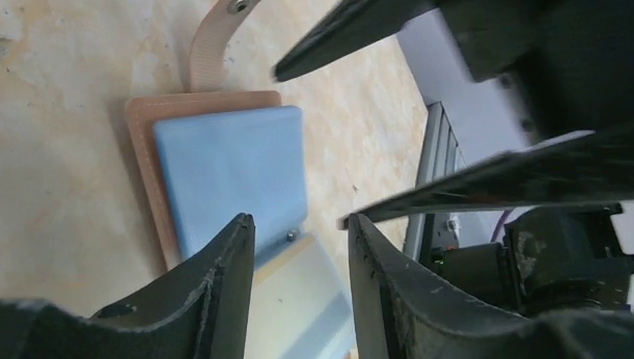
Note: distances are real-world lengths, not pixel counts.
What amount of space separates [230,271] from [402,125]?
0.402 meters

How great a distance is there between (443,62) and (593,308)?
38.5 centimetres

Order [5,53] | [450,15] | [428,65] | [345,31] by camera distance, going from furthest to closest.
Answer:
[428,65] > [450,15] > [345,31] > [5,53]

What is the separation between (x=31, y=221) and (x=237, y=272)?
0.230 ft

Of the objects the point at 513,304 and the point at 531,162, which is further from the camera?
the point at 513,304

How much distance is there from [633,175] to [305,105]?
20.8 centimetres

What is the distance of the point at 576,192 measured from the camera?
0.428 ft

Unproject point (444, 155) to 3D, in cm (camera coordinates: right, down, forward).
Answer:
(16.8, -3.3, 59.9)

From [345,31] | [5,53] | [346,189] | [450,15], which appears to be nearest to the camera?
[5,53]

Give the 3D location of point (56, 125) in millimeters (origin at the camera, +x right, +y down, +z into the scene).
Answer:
(-86, -18, 144)

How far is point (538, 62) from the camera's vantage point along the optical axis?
176mm

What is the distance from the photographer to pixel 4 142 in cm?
12.8

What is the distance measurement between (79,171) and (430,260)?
33.1cm

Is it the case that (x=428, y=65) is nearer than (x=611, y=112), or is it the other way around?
(x=611, y=112)

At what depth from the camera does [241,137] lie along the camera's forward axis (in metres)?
0.197

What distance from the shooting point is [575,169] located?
0.421ft

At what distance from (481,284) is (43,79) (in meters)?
0.350

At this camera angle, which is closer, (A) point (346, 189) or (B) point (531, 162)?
(B) point (531, 162)

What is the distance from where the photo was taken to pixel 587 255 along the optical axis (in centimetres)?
33.1

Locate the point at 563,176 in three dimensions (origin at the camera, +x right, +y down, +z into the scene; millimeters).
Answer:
(71, -1, 131)

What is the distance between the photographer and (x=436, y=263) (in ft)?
1.345

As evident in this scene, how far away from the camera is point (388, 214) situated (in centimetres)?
16.5

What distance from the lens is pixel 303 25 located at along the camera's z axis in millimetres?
327
